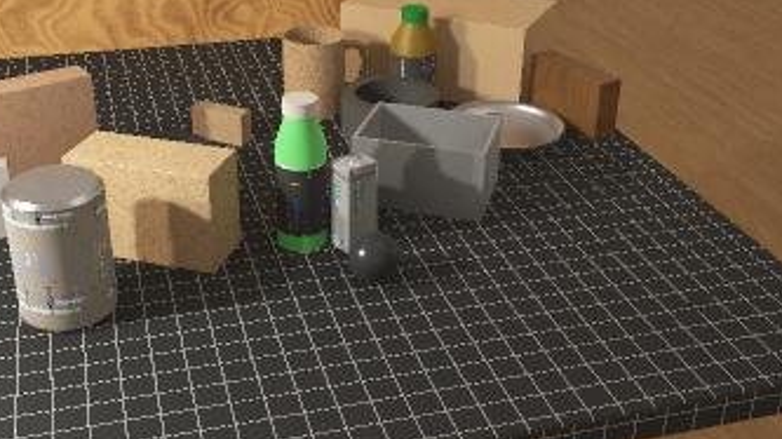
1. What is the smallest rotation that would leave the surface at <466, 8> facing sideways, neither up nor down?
~90 deg
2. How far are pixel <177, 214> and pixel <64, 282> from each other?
~118 millimeters
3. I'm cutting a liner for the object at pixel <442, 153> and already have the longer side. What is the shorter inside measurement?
~85 millimeters
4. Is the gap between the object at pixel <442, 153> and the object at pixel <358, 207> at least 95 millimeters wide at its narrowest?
no
